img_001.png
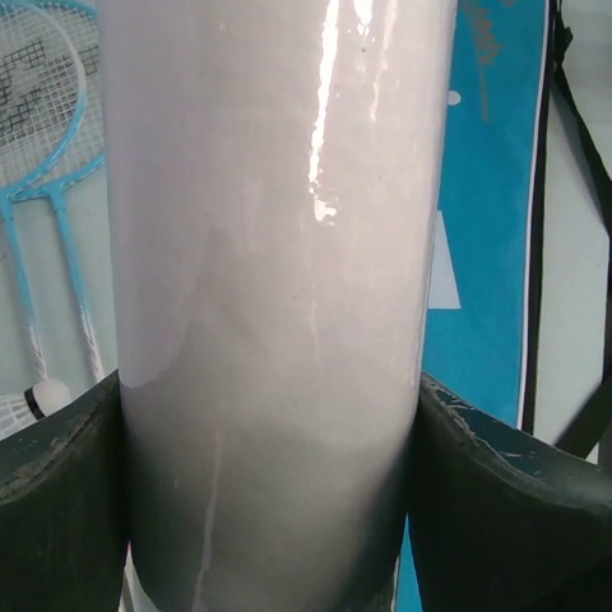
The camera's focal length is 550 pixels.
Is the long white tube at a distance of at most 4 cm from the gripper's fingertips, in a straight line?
no
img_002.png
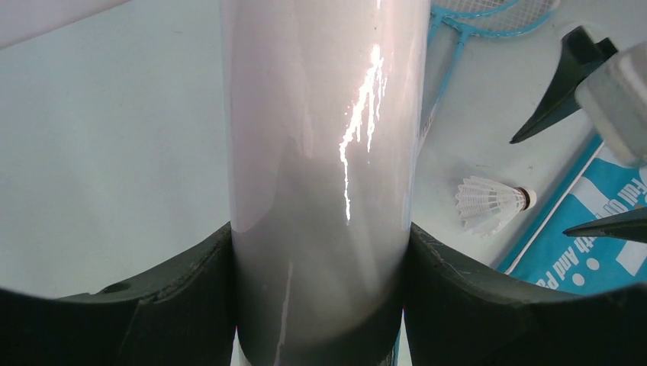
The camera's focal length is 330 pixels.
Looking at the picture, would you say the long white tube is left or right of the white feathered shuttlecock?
left
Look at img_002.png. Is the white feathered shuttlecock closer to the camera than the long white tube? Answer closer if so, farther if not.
farther
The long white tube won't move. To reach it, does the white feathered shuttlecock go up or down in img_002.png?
up
